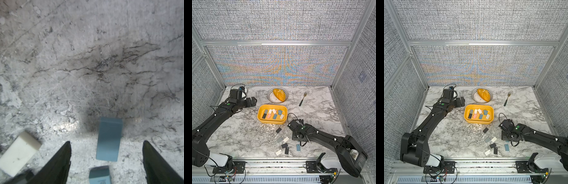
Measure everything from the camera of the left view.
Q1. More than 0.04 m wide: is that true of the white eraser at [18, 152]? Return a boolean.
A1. False

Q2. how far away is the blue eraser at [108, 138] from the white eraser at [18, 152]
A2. Around 0.100 m.

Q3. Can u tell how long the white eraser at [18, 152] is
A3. Around 0.049 m.

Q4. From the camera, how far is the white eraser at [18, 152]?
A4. Around 0.113 m.

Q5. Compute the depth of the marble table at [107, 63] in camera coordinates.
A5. Around 0.109 m.

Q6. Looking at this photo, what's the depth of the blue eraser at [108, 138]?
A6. Around 0.111 m.

